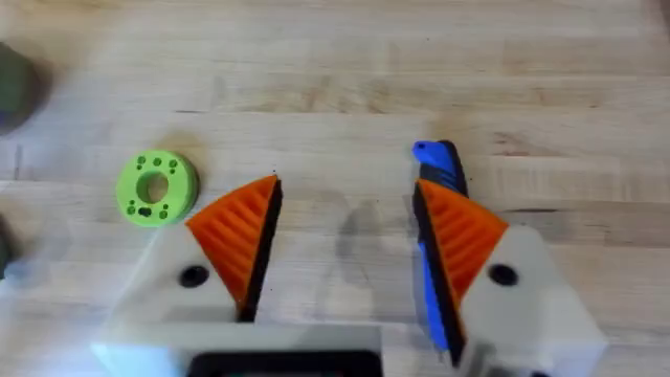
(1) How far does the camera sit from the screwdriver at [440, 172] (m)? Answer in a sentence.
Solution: The distance between the lens and the screwdriver at [440, 172] is 0.381 m.
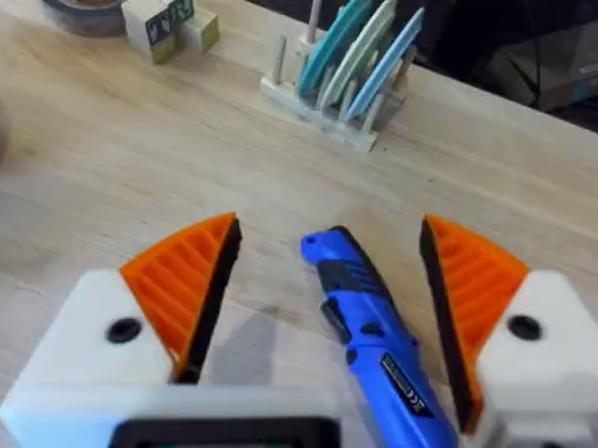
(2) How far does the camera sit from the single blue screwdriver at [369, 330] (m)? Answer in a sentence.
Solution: The distance between the lens and the single blue screwdriver at [369, 330] is 0.332 m.
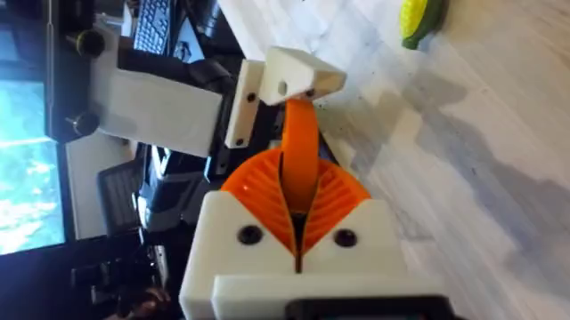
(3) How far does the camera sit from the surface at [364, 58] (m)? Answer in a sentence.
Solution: The distance between the lens and the surface at [364, 58] is 0.385 m.
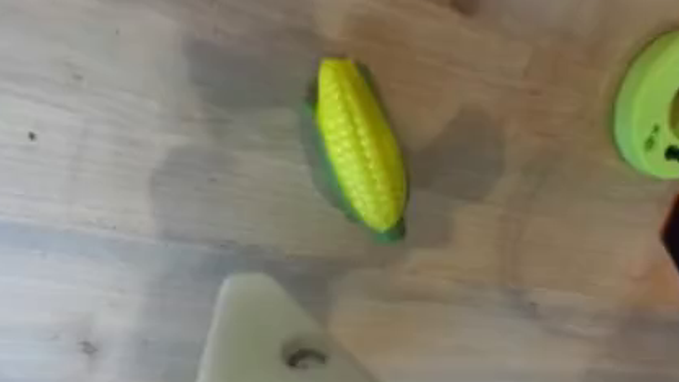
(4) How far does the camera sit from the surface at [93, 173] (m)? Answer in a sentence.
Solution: The distance between the lens and the surface at [93, 173] is 0.270 m.
